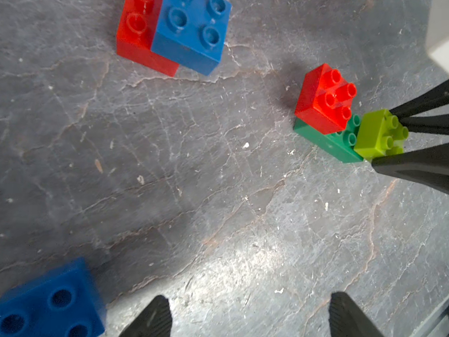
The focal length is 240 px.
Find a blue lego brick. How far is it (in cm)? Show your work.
Location: (194, 14)
Edges: (160, 14), (226, 30)
Apparent size = √((226 - 160)² + (30 - 14)²) = 68 px
Real size ≈ 3.2 cm
Depth = focal length · real size / apparent size = 240 · 3.2 / 68 = 11.3 cm
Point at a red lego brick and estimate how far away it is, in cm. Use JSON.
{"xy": [134, 32], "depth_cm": 11.7}
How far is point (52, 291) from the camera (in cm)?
9.8
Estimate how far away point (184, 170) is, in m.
0.149
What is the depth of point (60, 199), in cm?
11.9
